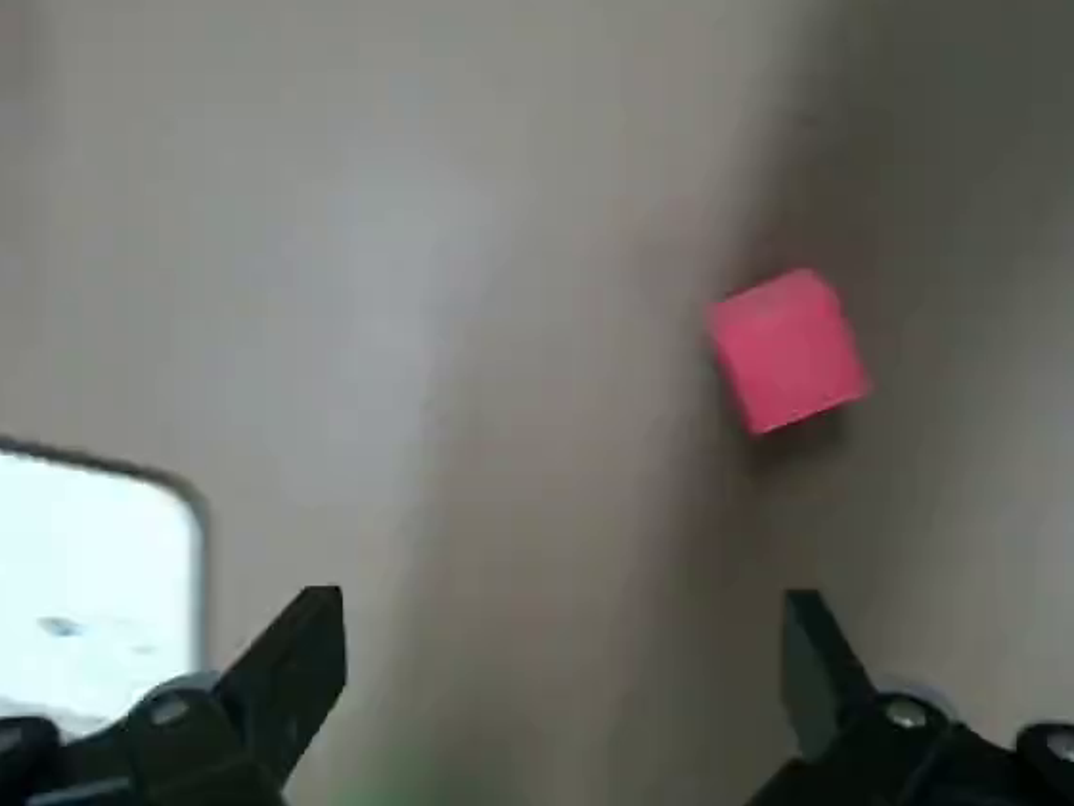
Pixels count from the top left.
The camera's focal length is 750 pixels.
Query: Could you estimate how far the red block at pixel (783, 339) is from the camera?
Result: 14.4 inches, roughly.
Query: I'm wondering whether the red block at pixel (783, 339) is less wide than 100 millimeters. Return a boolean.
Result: True
